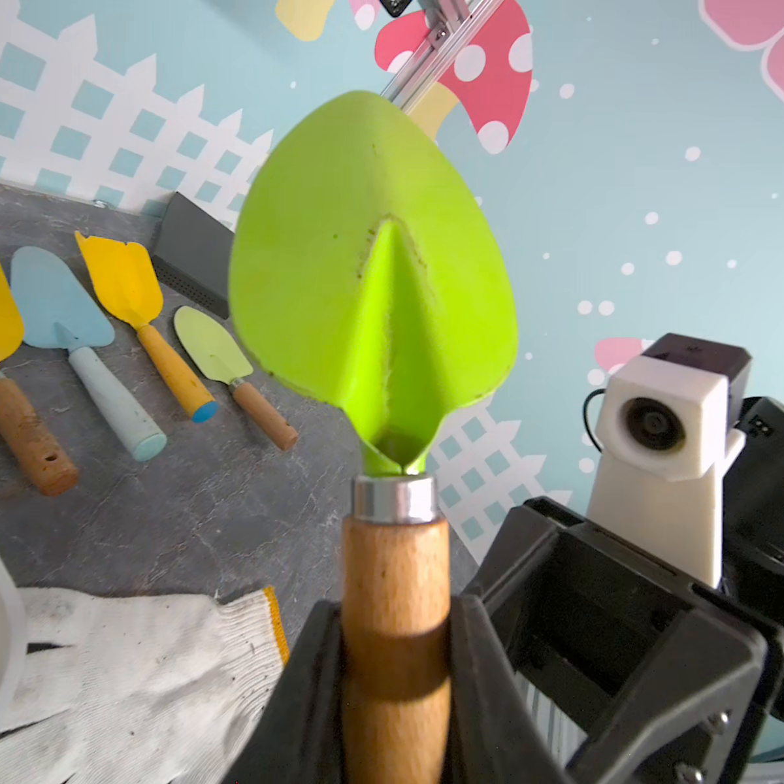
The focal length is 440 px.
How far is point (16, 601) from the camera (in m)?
0.19
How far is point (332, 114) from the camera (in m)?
0.10
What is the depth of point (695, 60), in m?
0.55
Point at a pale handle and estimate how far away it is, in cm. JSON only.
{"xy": [143, 439], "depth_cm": 31.2}
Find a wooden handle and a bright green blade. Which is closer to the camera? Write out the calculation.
Wooden handle: at (47, 464), depth ≈ 26.2 cm
Bright green blade: at (217, 355), depth ≈ 47.8 cm
Compare the depths: 26.2 < 47.8
Closer to the camera: wooden handle
